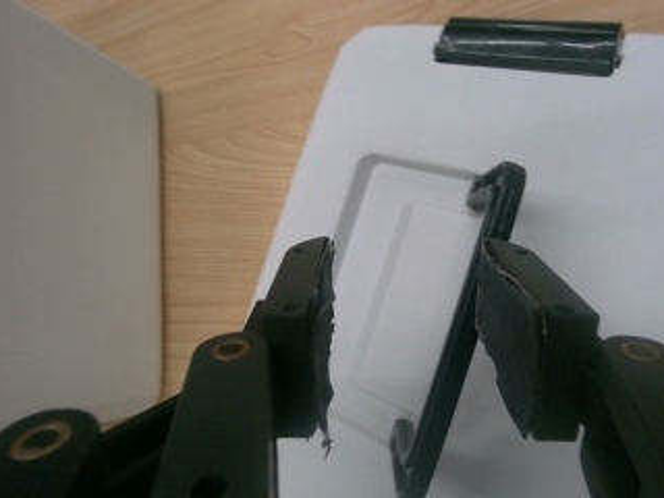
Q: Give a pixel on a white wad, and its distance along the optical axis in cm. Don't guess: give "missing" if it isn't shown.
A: missing
